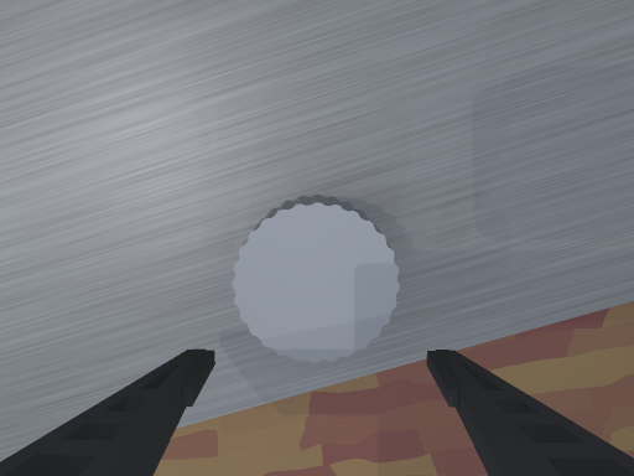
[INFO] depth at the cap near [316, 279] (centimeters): 9.3
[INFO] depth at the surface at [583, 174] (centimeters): 10.6
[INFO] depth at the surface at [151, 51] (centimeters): 9.9
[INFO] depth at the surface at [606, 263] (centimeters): 11.1
